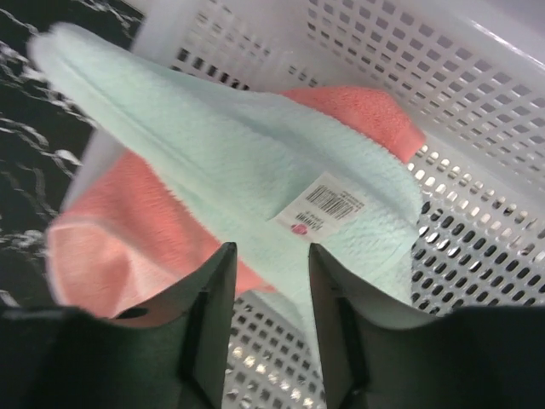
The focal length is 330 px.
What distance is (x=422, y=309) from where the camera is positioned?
0.883 feet

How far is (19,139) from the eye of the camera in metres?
0.334

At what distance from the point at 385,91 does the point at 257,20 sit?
11.3 cm

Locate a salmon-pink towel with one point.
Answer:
(111, 247)

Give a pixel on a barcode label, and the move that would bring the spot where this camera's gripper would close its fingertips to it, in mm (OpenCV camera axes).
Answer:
[324, 209], offset (28, -19, 37)

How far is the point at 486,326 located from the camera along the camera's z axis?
1.30 inches

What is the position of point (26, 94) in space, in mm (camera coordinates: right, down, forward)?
(-243, -111, 321)

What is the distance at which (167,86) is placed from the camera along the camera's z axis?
0.184 meters

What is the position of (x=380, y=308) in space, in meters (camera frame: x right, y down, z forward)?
(0.024, 0.024, 0.078)

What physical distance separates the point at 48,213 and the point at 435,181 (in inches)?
14.59

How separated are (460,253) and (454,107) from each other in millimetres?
115

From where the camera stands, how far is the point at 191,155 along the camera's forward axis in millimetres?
189

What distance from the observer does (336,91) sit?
0.218 meters

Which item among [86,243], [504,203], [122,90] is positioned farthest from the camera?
[504,203]

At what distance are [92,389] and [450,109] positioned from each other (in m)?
0.227

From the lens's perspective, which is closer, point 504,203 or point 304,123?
point 304,123

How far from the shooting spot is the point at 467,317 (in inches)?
1.34

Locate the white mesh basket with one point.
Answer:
(477, 111)

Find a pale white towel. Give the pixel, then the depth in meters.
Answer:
(230, 162), 0.187 meters

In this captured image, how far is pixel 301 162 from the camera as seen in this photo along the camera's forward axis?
0.606 ft

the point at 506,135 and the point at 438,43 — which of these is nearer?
the point at 438,43
